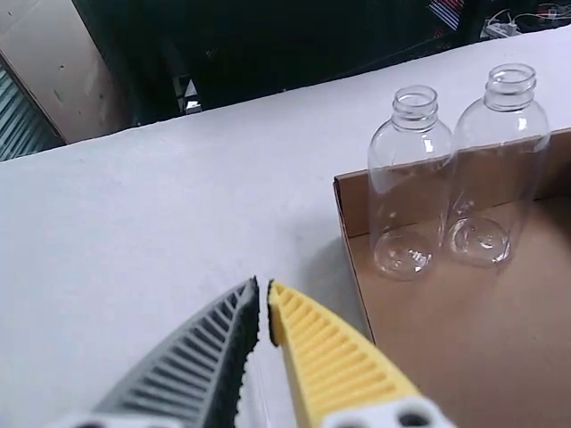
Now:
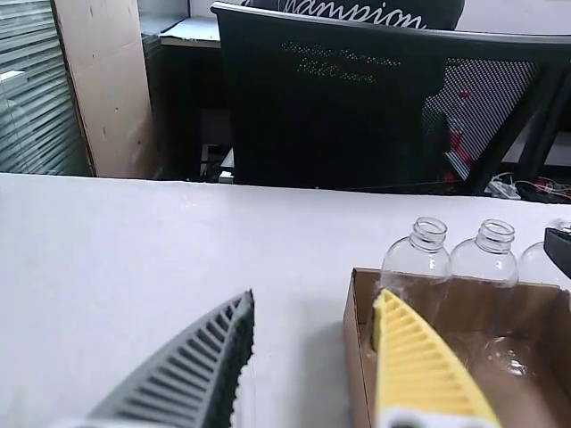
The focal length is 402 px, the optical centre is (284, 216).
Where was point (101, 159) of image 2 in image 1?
[65, 126]
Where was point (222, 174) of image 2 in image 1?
[188, 105]
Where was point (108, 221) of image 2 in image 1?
[64, 196]
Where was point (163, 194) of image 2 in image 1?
[117, 148]
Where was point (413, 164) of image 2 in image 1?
[393, 29]
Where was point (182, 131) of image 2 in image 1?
[144, 70]
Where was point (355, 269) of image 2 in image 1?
[336, 178]
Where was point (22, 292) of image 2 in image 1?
out of view
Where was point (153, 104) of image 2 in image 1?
[101, 50]
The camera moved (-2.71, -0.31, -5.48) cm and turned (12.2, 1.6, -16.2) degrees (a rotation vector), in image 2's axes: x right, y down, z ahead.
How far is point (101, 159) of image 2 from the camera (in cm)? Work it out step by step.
In image 1: (65, 126)
Lens distortion: small
Without the rotation = (65, 126) rotated by (-12.2, -1.6, 16.2) degrees = (81, 154)
Disparity in x = 81 - 101 = -20 px
Pixels from centre = 81 - 284 = -203 px
Depth = (focal length × move right - pixels from centre × move ahead) / disparity = (402 × (-2.71) - (-203) × (-5.48)) / (-20) = (-1089.42 - 1112.44) / (-20) = -2201.86 / (-20) = 110.1 cm
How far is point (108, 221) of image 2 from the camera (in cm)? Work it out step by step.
In image 1: (64, 196)
Lens distortion: small
Without the rotation = (64, 196) rotated by (-12.2, -1.6, 16.2) degrees = (53, 218)
Disparity in x = 53 - 108 = -55 px
Pixels from centre = 53 - 284 = -231 px
Depth = (focal length × move right - pixels from centre × move ahead) / disparity = (402 × (-2.71) - (-231) × (-5.48)) / (-55) = (-1089.42 - 1265.88) / (-55) = -2355.3 / (-55) = 42.8 cm
